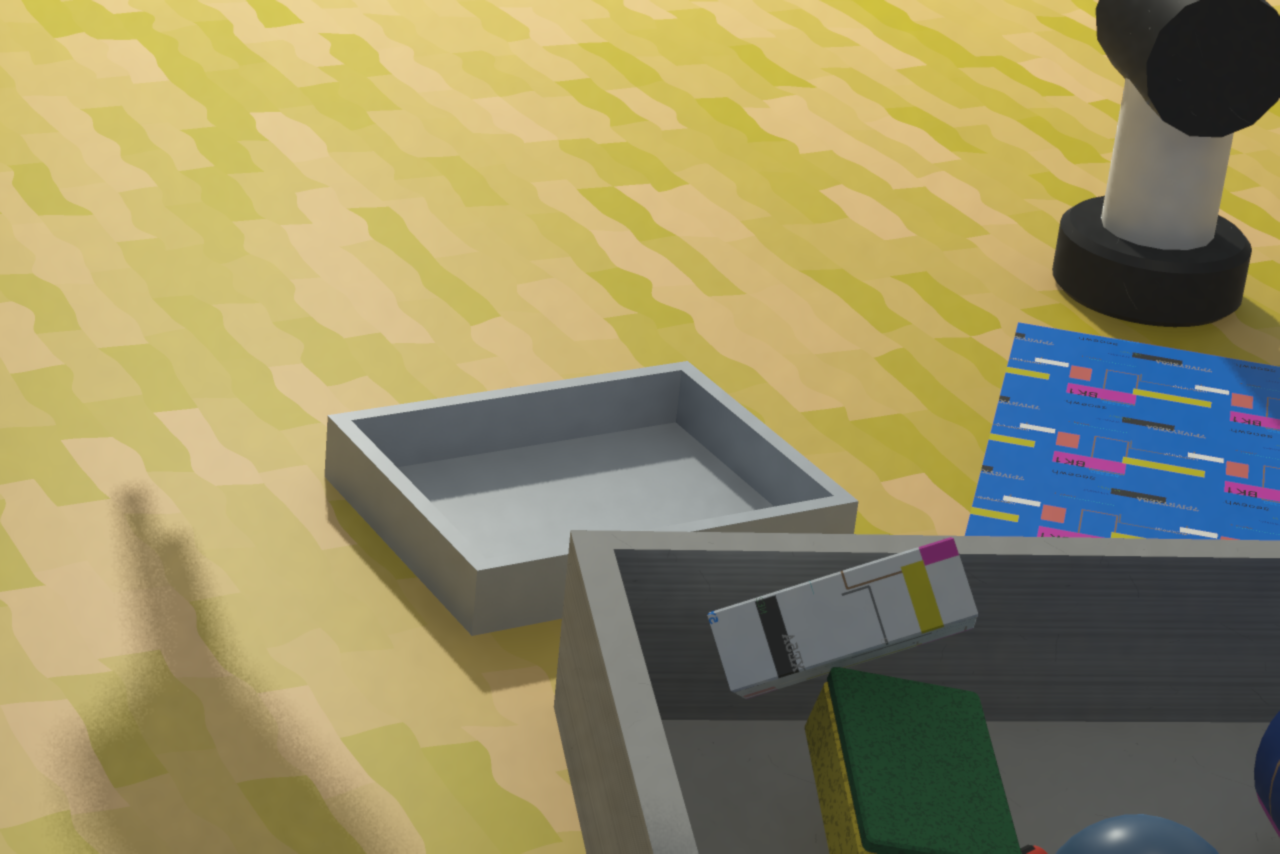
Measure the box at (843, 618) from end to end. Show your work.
Real size ≈ 8.5 cm
Edge pixels: (721, 657), (967, 580)
Apparent size = sqrt((967 - 721)^2 + (657 - 580)^2) = 258 px
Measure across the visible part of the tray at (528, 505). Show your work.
Real size ≈ 18.6 cm
Edge pixels: (373, 529), (812, 463)
Apparent size = sqrt((812 - 373)^2 + (529 - 463)^2) = 444 px
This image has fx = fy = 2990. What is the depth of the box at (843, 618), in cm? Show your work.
Depth = focal length * real size / apparent size = 2990 * 8.5 / 258 = 98.5 cm
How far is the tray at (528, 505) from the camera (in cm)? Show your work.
Depth = focal length * real size / apparent size = 2990 * 18.6 / 444 = 125.3 cm
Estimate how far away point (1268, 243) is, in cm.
161.3
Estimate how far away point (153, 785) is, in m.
1.044
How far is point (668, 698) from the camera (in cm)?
110.6
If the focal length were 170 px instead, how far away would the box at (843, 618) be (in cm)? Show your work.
Depth = focal length * real size / apparent size = 170 * 8.5 / 258 = 5.6 cm
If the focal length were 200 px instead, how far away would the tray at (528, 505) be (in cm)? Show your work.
Depth = focal length * real size / apparent size = 200 * 18.6 / 444 = 8.4 cm
